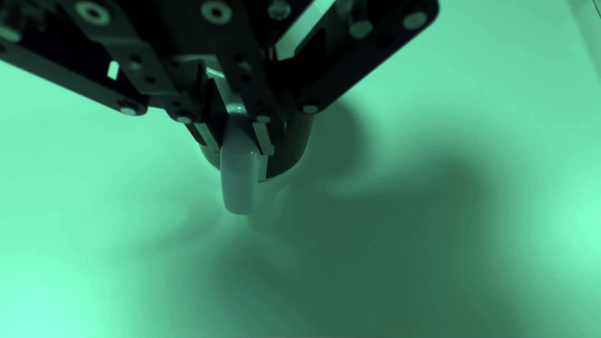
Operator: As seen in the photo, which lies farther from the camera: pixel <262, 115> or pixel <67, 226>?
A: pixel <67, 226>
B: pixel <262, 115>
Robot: A: pixel <67, 226>
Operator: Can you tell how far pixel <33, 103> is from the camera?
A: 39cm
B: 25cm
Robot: B: 25cm
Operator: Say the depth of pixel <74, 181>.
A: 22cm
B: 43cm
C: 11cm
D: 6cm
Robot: A: 22cm
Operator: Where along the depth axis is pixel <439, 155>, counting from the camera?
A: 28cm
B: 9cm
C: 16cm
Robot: A: 28cm
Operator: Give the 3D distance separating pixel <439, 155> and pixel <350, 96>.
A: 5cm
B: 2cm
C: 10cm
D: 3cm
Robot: C: 10cm
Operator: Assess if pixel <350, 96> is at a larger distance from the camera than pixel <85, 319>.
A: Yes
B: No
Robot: A: Yes
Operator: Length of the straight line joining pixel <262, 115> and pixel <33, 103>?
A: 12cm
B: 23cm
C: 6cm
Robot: B: 23cm
